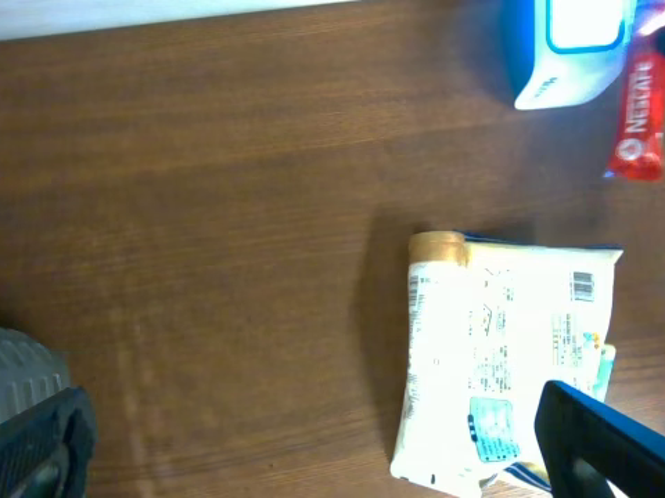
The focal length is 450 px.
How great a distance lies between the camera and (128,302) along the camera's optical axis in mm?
394

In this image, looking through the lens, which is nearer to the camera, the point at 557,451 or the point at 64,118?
the point at 557,451

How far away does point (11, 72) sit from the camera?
41.5 cm

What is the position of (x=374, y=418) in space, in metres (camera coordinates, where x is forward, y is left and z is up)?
(0.400, -0.037, -0.151)

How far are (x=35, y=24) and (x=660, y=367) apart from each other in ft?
2.22

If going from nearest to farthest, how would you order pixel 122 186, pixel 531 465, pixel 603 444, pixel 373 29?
1. pixel 603 444
2. pixel 531 465
3. pixel 122 186
4. pixel 373 29

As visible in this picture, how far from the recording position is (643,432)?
0.236ft

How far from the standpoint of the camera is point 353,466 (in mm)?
392

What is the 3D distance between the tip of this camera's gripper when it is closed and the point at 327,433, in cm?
32.5

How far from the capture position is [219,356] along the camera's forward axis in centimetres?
39.5

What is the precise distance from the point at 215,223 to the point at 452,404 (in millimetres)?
257

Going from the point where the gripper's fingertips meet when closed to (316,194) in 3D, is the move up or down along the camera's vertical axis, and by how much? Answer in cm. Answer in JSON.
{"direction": "up", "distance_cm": 8.6}

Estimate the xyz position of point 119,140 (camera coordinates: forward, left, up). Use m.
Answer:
(0.416, 0.200, 0.102)

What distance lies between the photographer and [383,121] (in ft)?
1.46

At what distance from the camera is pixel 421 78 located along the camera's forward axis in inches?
17.94

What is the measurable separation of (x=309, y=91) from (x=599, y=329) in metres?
0.33

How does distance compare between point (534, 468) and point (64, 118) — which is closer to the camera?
point (534, 468)

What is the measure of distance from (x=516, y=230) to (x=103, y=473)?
1.416 feet

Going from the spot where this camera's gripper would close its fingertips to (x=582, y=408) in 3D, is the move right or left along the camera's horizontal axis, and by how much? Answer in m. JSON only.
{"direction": "right", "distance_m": 0.049}

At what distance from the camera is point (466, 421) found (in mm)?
363

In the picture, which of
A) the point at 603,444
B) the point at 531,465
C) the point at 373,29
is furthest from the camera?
the point at 373,29

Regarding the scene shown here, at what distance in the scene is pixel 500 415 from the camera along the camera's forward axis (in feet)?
1.20

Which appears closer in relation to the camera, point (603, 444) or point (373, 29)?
point (603, 444)

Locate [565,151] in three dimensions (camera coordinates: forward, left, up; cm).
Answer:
(45.9, -23.5, 9.9)

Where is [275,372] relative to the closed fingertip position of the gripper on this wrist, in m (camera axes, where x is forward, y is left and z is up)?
(0.302, 0.048, -0.076)

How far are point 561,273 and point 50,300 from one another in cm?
43.6

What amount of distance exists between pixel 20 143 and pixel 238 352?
0.28 metres
